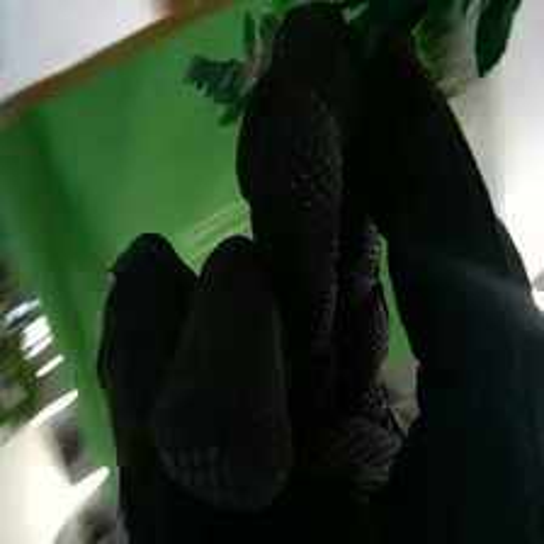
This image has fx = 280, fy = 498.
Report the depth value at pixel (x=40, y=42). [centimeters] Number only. 27.8
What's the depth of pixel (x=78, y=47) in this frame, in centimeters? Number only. 31.4
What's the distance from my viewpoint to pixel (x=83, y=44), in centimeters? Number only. 31.3
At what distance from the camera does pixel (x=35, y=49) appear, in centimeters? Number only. 28.5
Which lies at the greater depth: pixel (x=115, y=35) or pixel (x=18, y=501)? pixel (x=18, y=501)
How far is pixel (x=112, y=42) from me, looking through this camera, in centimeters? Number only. 33.7
